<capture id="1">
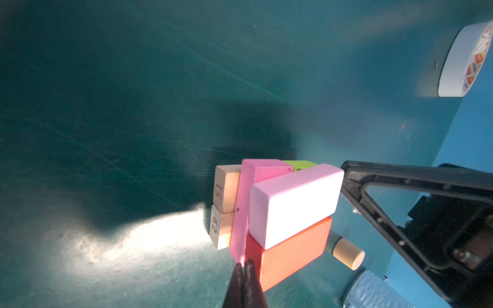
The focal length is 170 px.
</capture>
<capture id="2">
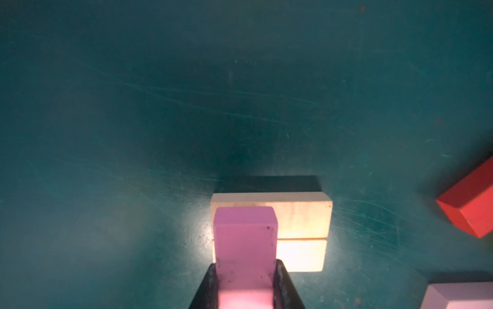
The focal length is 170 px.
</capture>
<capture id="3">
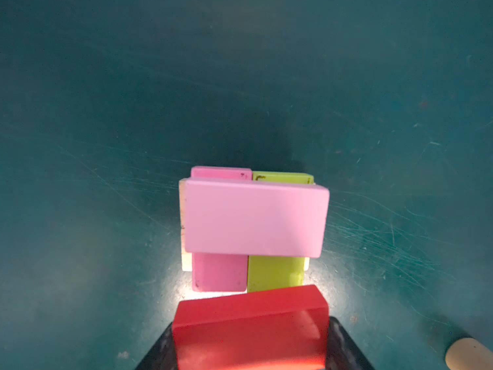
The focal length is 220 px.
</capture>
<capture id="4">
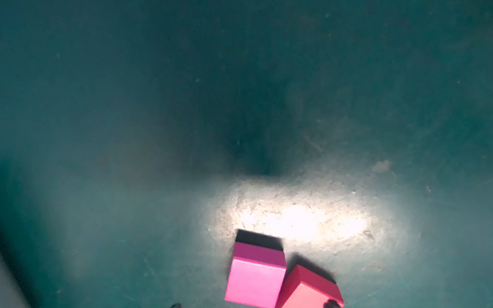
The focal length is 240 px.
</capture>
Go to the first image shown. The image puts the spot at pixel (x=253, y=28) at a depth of 3.7 inches.
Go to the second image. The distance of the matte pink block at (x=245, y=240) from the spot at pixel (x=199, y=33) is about 4.1 inches.
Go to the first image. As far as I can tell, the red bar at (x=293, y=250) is 3.9 inches from the camera.
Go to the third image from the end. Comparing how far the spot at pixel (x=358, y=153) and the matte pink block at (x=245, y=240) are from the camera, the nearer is the matte pink block at (x=245, y=240).
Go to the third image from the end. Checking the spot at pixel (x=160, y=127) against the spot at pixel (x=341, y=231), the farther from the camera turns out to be the spot at pixel (x=341, y=231).
